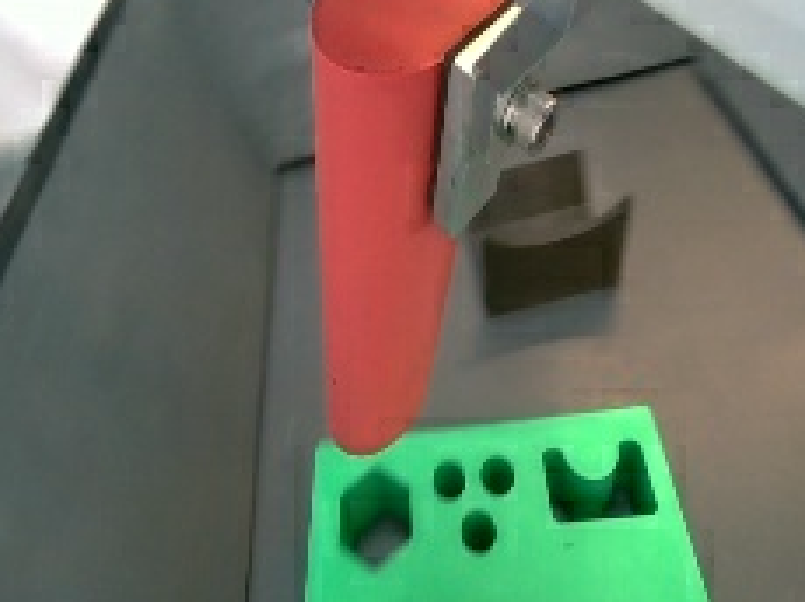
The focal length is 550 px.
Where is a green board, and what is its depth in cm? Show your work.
Location: (558, 558)
Edge pixels: (309, 552), (691, 552)
Size in the image = 691 − 309 = 382 px
Physical size ≈ 22.7 cm
Distance from the camera = focal length × physical size / size in the image = 550 × 22.7 / 382 = 32.7 cm
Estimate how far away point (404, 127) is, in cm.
12.6
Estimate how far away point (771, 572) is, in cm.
34.1
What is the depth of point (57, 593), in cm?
31.6
